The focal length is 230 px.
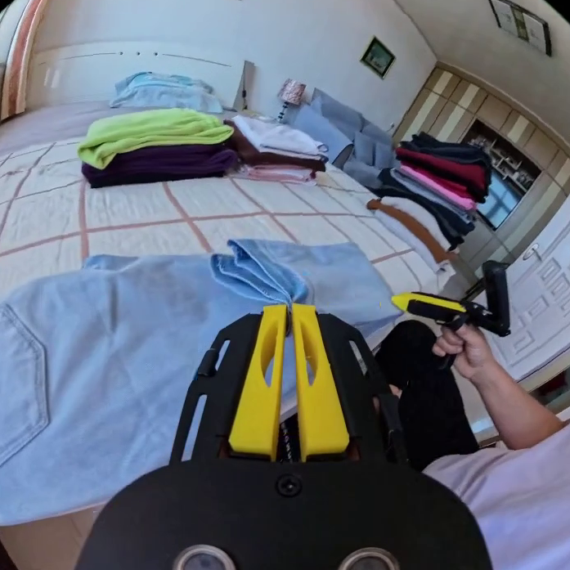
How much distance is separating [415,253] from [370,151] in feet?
11.930

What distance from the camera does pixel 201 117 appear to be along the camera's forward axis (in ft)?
2.217

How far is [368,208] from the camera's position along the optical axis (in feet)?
4.070

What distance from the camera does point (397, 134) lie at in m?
4.256

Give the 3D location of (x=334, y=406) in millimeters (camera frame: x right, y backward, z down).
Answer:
(17, -70, 40)

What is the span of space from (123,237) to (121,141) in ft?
1.110

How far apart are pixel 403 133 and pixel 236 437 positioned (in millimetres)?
5995

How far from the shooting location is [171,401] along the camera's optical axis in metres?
0.267

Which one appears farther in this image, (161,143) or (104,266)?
(161,143)

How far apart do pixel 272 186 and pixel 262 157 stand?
130mm

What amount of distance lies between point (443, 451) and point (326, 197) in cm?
110.5

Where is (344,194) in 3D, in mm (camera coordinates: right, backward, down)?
(342, -1260, -528)

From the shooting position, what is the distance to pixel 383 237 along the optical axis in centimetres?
102.3

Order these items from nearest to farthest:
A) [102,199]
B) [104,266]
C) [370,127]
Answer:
[104,266] < [102,199] < [370,127]

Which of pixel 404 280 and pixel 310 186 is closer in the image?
pixel 404 280

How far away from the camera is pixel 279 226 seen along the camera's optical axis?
0.695m

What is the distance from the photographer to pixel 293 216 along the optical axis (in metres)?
0.794

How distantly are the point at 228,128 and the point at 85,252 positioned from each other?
64.3 cm

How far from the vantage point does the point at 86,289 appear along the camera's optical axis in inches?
9.99

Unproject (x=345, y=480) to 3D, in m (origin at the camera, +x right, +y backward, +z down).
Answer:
(0.015, -0.042, 0.047)

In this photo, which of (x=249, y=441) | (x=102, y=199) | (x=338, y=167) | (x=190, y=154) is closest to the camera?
(x=249, y=441)

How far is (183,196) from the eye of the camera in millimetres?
639

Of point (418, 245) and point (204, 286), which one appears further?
point (418, 245)
